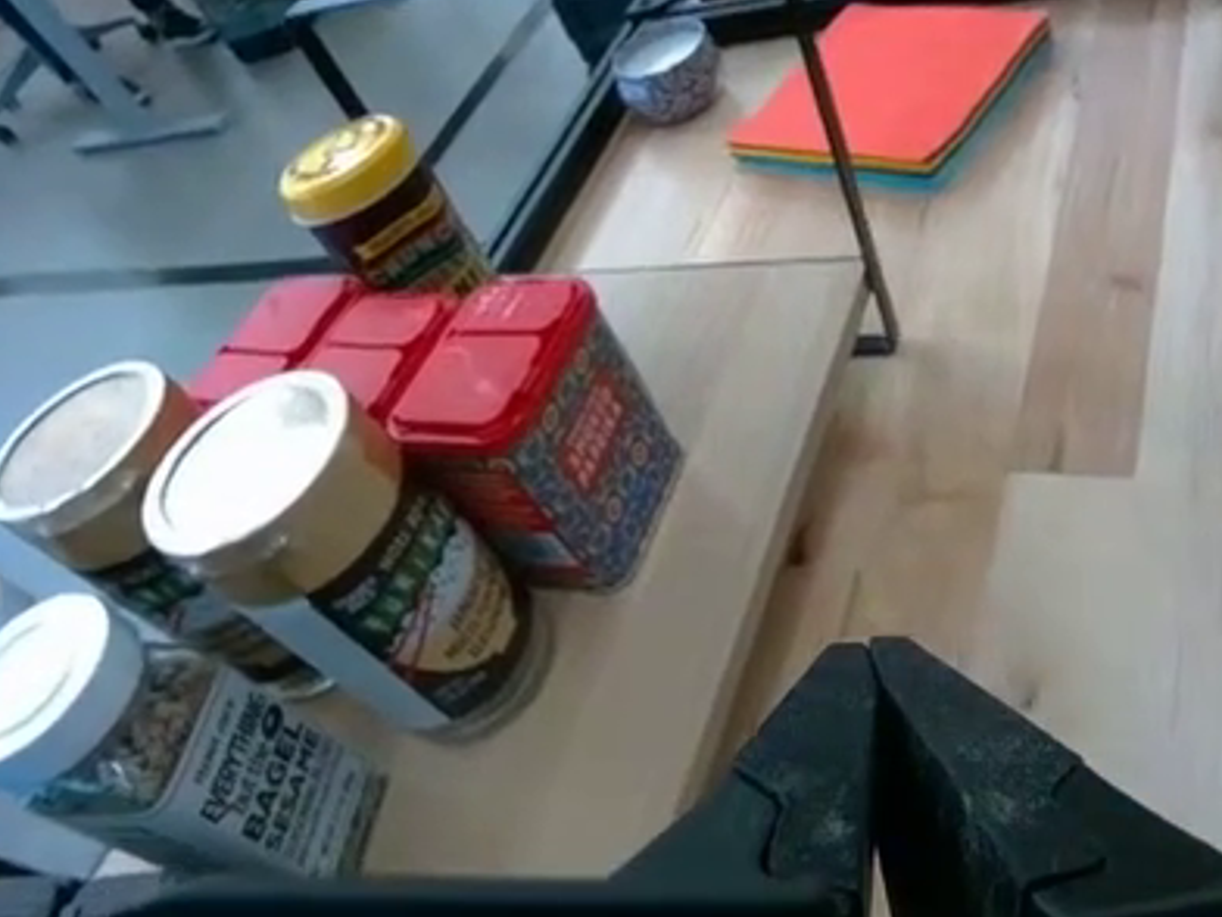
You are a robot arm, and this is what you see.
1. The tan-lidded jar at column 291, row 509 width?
0.05 metres.
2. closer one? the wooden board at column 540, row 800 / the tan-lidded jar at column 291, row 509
The tan-lidded jar.
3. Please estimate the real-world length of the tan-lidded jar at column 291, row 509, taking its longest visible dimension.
0.12 metres.
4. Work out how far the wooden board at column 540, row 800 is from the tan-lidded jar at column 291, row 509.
0.11 metres.
